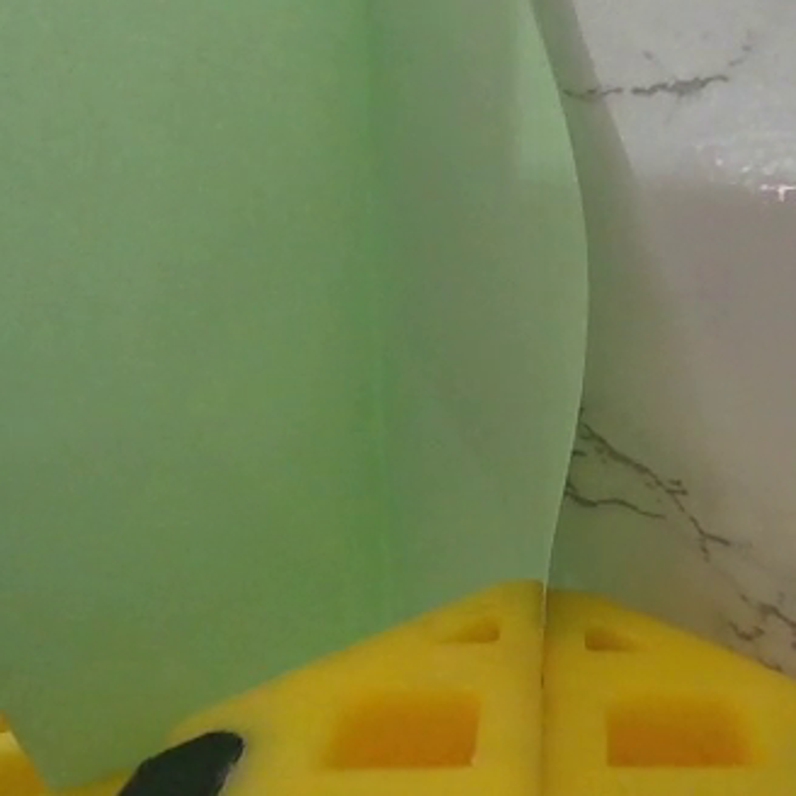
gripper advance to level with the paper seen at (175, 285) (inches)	0.8
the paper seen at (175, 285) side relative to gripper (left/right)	left
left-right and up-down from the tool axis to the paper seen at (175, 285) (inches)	1.5 to the left / 1.1 up
